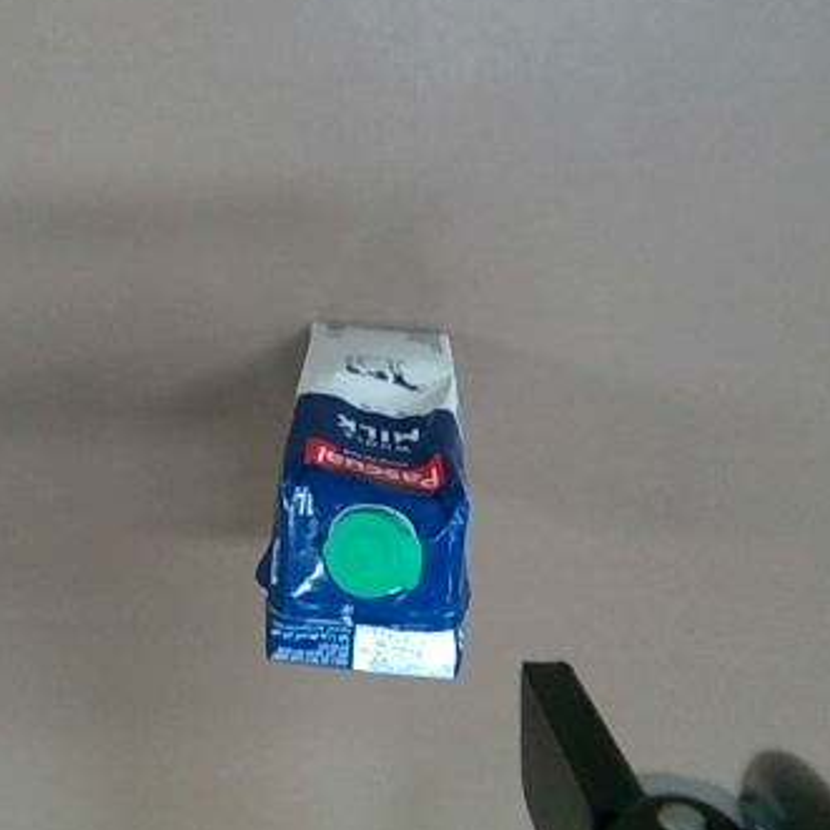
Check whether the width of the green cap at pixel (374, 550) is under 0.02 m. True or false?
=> false
